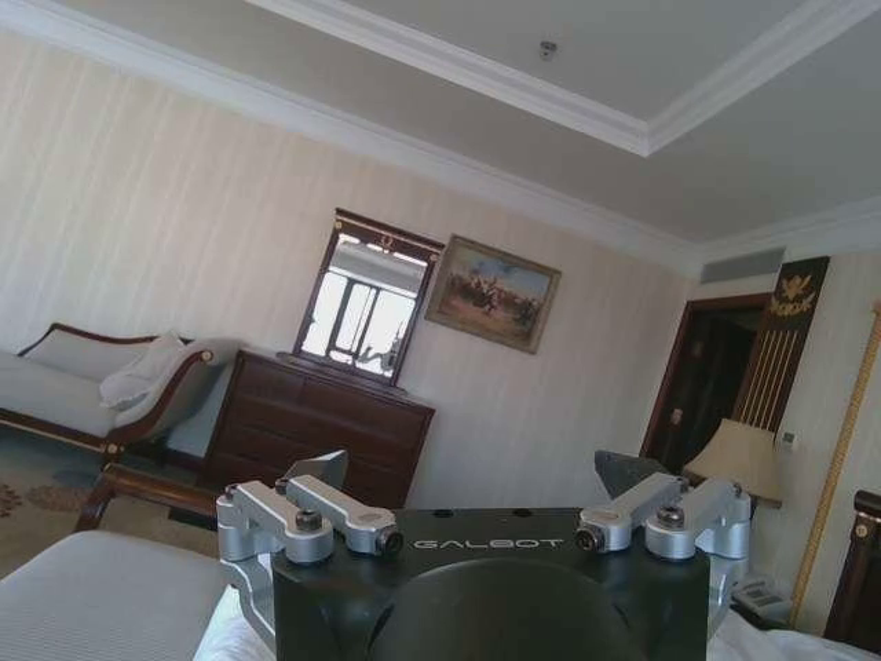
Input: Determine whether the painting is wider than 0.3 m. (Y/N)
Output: Y.
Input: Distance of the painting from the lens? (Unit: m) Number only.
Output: 3.71
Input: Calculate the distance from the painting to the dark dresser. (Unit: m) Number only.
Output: 1.46
